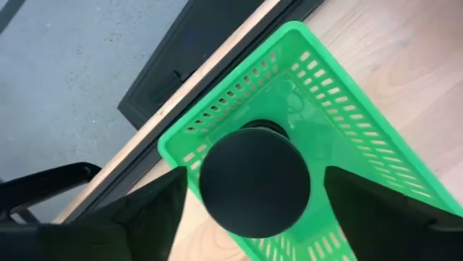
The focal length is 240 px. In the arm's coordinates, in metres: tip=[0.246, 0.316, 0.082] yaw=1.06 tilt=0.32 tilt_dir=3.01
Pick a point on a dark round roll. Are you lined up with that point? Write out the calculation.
Dark round roll: at (255, 180)
Spot straight below the gripper: (255, 174)
Gap right in the image ≈ 0.001 m
Gap up in the image ≈ 0.000 m
Image right, in the arm's axes = (cos(yaw), sin(yaw)) = (cos(1.06), sin(1.06)) = (0.489, 0.872)
Image up, in the arm's axes = (-sin(yaw), cos(yaw)) = (-0.872, 0.489)
Move = gap right · image right + gap up · image up = 0.001 · (0.489, 0.872) + 0.000 · (-0.872, 0.489) = (0.000, 0.001) m
Target = tip + move = (0.246, 0.316) + (0.000, 0.001) = (0.246, 0.317) m
Distance to move = √(0.000² + 0.001²) = 0.001 m
Lined up (within 0.02 m)? 0.001 < 0.02, so yes
